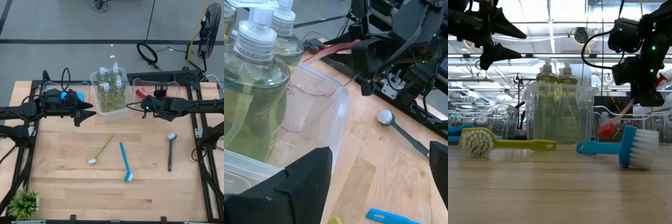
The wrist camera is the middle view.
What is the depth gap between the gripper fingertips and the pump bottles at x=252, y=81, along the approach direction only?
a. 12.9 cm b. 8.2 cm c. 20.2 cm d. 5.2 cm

d

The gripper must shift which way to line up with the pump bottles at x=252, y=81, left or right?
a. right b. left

b

